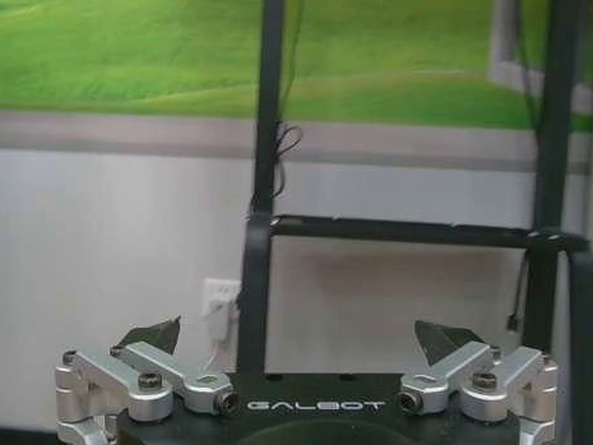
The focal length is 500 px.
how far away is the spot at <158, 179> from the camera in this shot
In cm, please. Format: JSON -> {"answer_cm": 105.0}
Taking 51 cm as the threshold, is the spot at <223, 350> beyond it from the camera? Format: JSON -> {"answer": true}
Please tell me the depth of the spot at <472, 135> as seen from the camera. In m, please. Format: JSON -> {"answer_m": 1.020}
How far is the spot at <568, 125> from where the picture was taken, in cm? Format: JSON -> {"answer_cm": 88.9}
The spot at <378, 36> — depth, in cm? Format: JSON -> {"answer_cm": 101.1}
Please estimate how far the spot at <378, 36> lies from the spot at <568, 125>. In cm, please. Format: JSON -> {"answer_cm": 39.3}
